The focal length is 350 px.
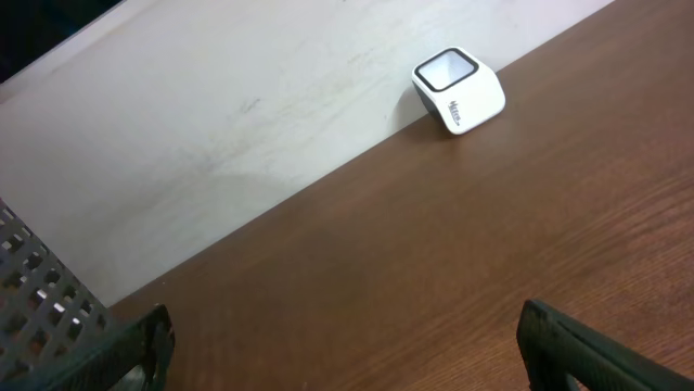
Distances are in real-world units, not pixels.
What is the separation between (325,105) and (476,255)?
0.377 metres

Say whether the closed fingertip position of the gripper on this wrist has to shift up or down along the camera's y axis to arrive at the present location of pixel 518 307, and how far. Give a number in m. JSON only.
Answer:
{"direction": "down", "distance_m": 0.050}

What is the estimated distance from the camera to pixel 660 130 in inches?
12.84

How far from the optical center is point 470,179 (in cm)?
41.8

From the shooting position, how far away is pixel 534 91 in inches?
19.65

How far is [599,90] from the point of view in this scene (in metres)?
0.425

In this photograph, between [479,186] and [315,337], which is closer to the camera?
[315,337]

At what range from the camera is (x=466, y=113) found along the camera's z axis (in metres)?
0.492

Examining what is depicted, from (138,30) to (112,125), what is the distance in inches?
6.05

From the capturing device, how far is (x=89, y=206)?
1.984 ft

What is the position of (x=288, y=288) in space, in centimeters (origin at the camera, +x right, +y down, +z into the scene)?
(-7.3, 11.2, 43.2)

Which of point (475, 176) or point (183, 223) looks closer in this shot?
point (475, 176)

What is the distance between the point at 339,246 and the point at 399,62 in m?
0.331

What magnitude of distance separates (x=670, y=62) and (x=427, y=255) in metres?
0.359

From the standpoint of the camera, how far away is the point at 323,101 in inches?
23.33

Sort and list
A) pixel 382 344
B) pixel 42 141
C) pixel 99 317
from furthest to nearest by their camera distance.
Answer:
pixel 42 141 > pixel 99 317 > pixel 382 344

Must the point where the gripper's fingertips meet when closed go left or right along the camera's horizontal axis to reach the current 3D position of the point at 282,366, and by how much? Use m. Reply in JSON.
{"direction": "left", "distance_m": 0.063}

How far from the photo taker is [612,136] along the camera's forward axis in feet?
1.158

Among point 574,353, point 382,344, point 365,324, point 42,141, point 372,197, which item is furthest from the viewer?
point 42,141

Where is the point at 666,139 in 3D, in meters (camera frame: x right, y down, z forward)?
(0.288, -0.052, 0.315)

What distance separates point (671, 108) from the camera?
342 millimetres

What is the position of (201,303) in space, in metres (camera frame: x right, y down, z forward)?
(-0.214, 0.155, 0.510)

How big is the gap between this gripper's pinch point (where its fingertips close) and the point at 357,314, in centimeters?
25.9

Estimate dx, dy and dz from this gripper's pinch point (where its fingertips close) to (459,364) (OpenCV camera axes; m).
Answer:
(0.081, 0.087, 0.158)

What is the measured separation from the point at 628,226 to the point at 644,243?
2.0 centimetres

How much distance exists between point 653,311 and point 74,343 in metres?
0.463

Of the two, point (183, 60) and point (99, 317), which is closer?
point (99, 317)
